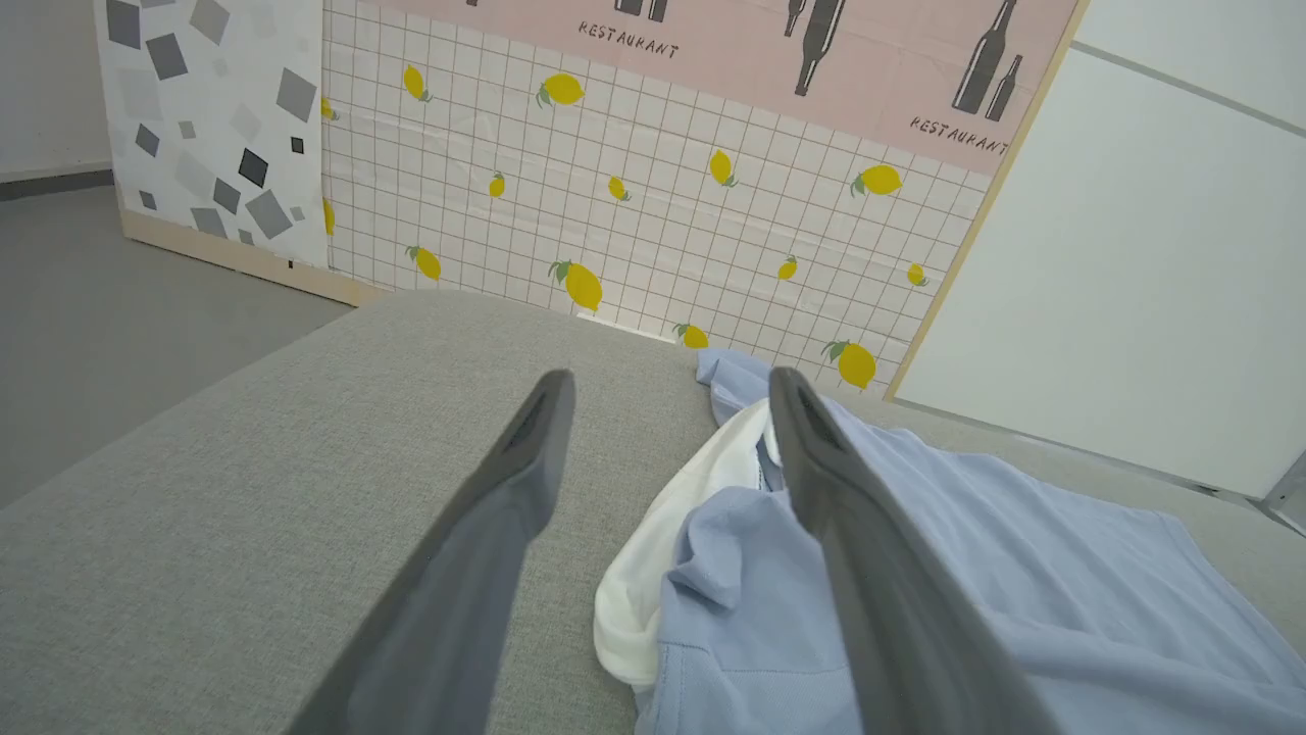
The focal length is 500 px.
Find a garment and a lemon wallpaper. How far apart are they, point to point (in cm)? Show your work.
Garment: at (1149, 654), depth ≈ 27.6 cm
Lemon wallpaper: at (546, 180), depth ≈ 97.2 cm
Difference across the image ≈ 71.9 cm
Depth difference = 97.2 − 27.6 = 69.6 cm
Straight-line distance = √(difference across the image² + depth difference²) = √(71.9² + 69.6²) = 100.1 cm
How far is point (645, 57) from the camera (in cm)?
85.5
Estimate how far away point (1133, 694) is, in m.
0.255
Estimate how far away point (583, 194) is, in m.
0.974
